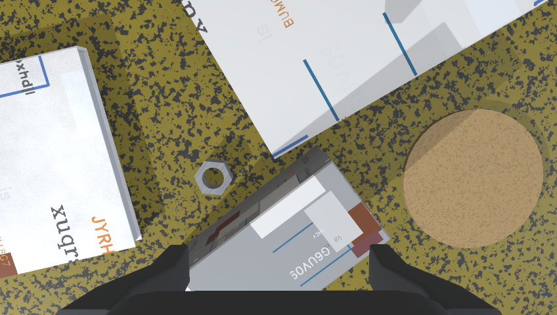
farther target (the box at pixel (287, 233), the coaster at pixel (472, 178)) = the coaster
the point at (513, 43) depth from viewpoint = 25.5 centimeters
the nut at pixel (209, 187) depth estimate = 25.4 centimeters
